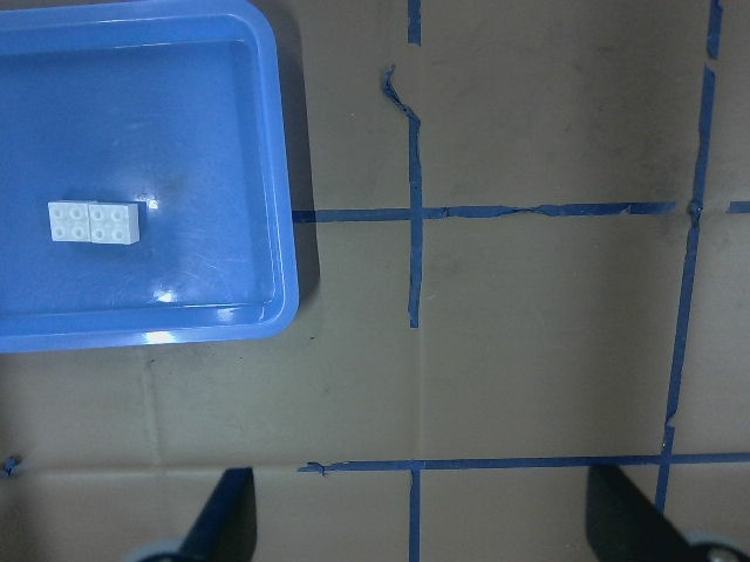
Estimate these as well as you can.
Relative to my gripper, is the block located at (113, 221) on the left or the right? With respect to the fingers, the block located at (113, 221) is located on the left.
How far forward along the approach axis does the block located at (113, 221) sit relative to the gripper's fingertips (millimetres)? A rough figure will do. The approach depth from the fingertips to the block located at (113, 221) is about 296 mm.
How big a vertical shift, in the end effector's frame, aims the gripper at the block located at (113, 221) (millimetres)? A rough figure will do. For the arm to point straight at the block located at (113, 221), its up/down shift in the gripper's own frame is 74 mm up.
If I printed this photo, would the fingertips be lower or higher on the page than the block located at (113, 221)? In the photo, the fingertips appear lower than the block located at (113, 221).
